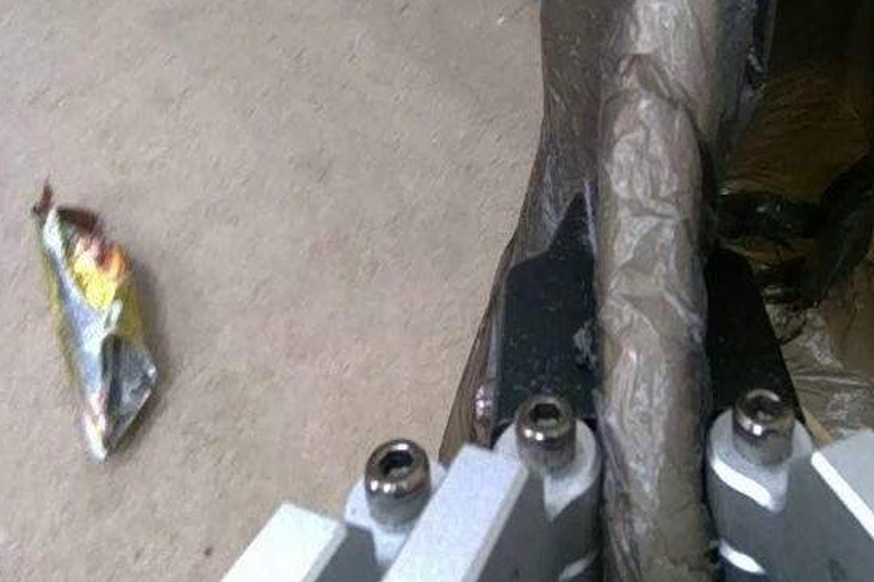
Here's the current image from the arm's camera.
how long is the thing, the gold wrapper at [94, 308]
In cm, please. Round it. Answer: About 17 cm.
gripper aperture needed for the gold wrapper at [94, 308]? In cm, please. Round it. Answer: About 6 cm.
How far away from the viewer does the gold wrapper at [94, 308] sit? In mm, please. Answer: About 576 mm.
